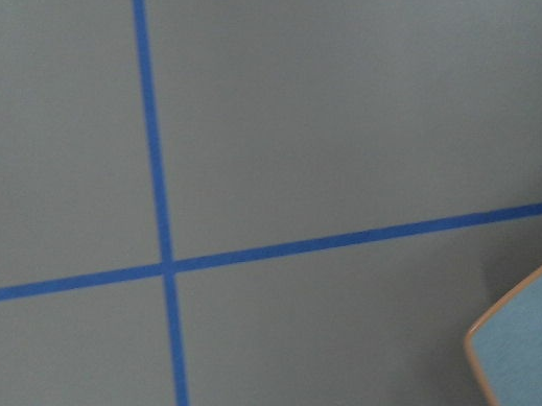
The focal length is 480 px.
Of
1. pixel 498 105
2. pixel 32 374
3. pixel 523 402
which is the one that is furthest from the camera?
pixel 498 105

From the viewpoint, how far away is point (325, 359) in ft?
1.306

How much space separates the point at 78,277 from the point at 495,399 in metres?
0.329

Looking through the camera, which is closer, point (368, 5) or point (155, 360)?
point (155, 360)

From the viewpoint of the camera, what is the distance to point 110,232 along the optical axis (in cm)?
39.7

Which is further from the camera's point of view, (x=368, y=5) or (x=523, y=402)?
(x=368, y=5)

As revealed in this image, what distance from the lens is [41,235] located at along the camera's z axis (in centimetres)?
39.5

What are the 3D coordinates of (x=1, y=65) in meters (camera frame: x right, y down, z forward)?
(-0.222, -0.113, 0.402)

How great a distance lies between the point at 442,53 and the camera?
16.48 inches

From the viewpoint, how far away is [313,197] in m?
0.406

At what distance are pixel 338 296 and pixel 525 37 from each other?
281 mm

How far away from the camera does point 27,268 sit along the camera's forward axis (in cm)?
39.3

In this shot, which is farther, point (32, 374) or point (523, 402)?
point (32, 374)

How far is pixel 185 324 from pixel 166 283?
3.7cm

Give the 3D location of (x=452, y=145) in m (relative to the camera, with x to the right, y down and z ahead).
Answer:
(0.156, -0.049, 0.414)

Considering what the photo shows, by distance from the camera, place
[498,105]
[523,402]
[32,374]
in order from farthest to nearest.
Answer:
1. [498,105]
2. [32,374]
3. [523,402]

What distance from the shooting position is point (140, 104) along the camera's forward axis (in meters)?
0.405

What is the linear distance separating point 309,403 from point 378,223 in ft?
0.521

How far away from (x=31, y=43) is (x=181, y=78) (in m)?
0.126

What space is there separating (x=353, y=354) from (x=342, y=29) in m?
0.275

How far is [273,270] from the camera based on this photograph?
1.316ft

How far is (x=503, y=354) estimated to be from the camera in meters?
0.347

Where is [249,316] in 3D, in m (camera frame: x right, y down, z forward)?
(-0.018, 0.094, 0.398)
